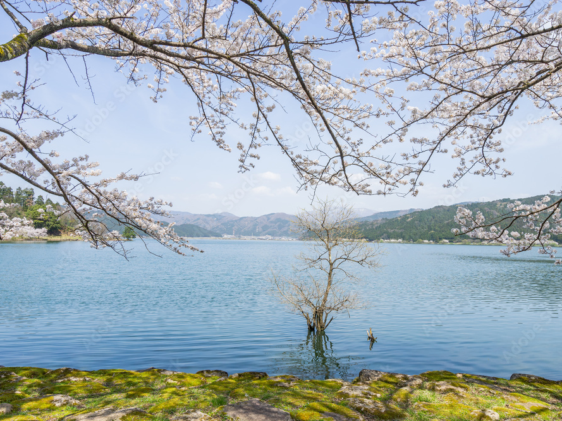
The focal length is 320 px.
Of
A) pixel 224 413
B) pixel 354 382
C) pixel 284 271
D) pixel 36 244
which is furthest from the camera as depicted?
pixel 36 244

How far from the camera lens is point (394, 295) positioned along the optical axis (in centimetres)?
2251

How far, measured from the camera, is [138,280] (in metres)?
27.5

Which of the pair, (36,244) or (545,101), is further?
(36,244)

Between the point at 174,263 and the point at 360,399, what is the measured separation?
41607 millimetres

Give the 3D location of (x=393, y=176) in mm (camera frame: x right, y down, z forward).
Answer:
(2074, -628, 5909)

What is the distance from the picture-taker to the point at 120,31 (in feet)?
11.6

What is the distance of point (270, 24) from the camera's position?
3.32 metres

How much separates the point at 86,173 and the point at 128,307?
13.6m

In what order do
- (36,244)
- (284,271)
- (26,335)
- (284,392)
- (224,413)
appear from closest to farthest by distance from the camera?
(224,413), (284,392), (26,335), (284,271), (36,244)

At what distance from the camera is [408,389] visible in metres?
6.52

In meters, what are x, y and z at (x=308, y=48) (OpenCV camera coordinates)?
(0.36, -2.08, 4.11)

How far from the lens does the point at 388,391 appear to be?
6.53 metres

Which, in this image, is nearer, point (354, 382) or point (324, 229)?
point (354, 382)

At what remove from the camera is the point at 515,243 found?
23.2 feet

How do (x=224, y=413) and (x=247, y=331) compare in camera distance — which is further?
(x=247, y=331)

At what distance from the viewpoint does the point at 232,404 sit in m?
5.19

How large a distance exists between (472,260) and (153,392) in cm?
5924

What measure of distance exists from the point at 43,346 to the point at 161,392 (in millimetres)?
7656

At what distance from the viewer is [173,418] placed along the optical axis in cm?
470

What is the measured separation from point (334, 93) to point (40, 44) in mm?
4087

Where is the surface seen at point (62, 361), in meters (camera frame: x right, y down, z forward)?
(-6.62, 4.59, 9.67)

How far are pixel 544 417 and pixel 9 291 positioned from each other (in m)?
26.7
